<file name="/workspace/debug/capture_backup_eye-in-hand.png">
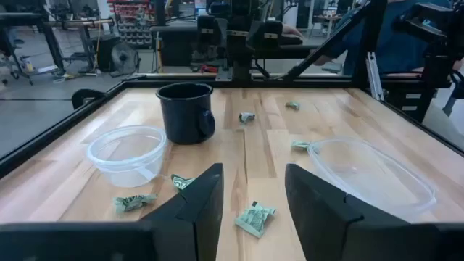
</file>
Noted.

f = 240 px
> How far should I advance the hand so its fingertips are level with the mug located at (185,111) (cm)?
27.8
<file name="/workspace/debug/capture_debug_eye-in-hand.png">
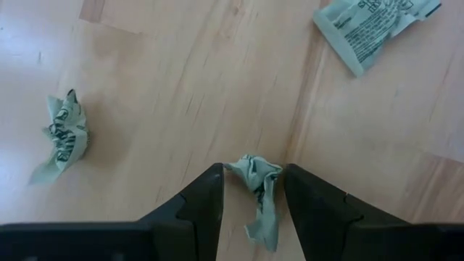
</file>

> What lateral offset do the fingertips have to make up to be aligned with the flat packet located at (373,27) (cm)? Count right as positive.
+5.5
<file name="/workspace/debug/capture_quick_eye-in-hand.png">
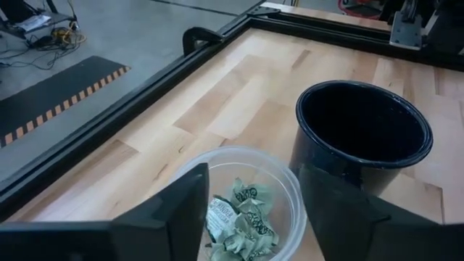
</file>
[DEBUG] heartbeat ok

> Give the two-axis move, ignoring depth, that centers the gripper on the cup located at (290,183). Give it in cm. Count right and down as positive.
+3.7, +5.2
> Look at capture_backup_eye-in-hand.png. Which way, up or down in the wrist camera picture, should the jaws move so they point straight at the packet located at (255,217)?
down
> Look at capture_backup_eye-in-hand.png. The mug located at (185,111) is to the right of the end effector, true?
no
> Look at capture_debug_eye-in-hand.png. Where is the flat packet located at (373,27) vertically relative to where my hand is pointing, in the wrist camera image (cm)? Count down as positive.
-6.5
